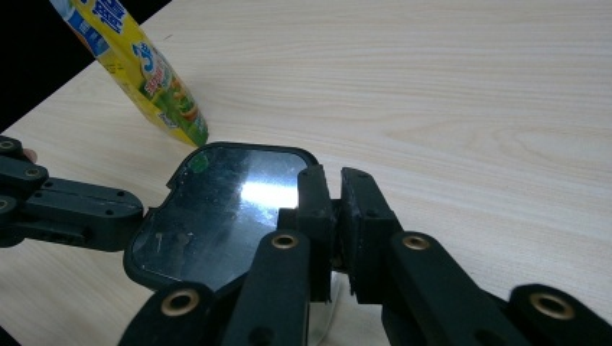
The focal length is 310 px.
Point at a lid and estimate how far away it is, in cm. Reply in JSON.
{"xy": [218, 209], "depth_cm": 11.3}
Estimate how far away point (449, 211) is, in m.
0.199
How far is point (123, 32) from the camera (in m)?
0.230
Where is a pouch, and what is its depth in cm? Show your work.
Location: (146, 74)
Endpoints: (116, 80), (156, 48)
Size in the image = √((156 - 116)² + (80 - 48)²) = 51 px
Physical size ≈ 4.1 cm
Distance from the camera = focal length · physical size / size in the image = 310 · 4.1 / 51 = 24.9 cm
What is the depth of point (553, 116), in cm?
22.4
